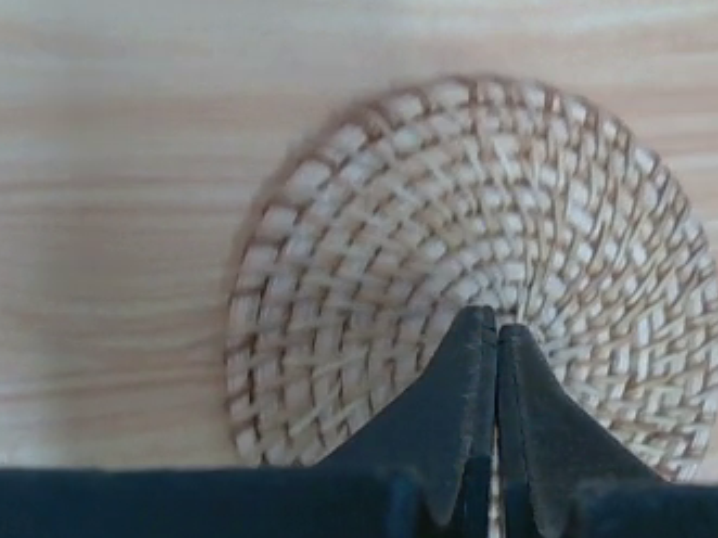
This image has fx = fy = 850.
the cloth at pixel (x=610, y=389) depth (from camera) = not in frame
nearer of point (x=554, y=452) and the woven tan coaster at pixel (x=476, y=222) = point (x=554, y=452)
